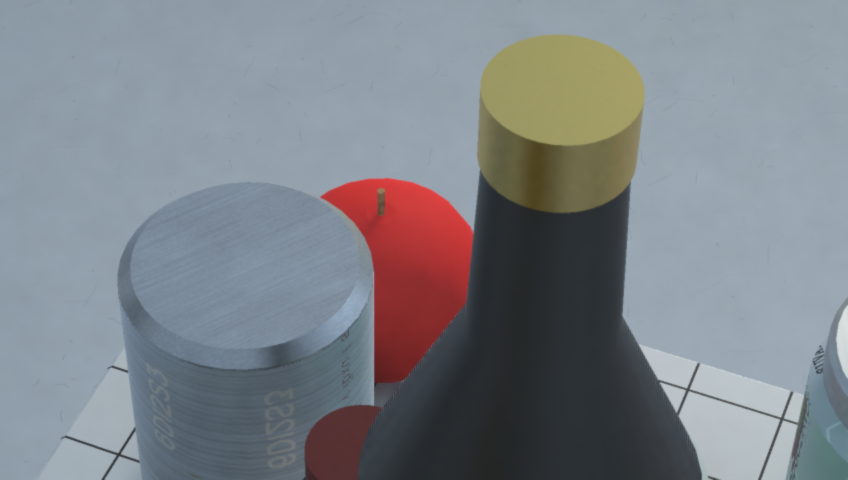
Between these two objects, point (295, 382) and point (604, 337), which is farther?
point (295, 382)

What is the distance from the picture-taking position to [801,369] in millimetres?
1731

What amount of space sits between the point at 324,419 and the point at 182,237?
0.291 ft

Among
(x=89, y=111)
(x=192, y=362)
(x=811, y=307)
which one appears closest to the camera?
(x=192, y=362)

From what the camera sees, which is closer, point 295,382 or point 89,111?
point 295,382

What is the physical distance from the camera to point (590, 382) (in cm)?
43.2

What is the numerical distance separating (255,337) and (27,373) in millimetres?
1145

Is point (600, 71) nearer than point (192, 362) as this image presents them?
Yes

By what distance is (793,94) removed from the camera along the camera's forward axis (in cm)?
195.6

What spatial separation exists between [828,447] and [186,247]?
0.19m

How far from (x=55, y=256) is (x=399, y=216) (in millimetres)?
1141

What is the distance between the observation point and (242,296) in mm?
615

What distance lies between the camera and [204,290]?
0.62 m

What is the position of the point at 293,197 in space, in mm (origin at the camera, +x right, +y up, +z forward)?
(-39, 13, 643)

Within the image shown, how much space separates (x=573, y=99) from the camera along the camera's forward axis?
39.2cm

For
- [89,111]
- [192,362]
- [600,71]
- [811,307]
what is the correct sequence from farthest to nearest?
[89,111] > [811,307] > [192,362] > [600,71]

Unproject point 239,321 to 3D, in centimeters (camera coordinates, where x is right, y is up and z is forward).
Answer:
(-5.2, -2.3, 60.9)

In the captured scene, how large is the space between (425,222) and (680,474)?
0.832 ft

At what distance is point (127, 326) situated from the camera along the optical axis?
0.62 meters

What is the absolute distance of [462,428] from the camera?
440mm

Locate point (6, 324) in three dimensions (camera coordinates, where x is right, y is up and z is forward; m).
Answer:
(-0.337, -0.068, 1.751)

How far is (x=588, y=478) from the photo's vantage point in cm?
44.0

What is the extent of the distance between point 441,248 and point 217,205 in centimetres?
9.1
